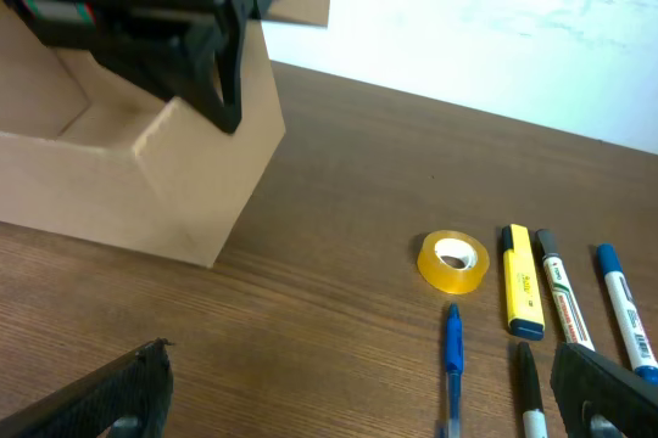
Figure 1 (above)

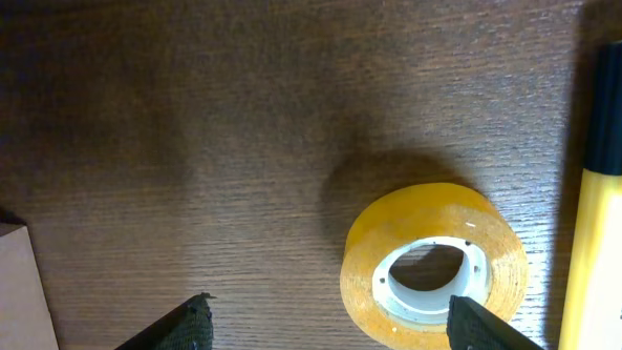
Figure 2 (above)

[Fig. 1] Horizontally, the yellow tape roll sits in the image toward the right.
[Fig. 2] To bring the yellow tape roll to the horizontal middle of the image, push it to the left.
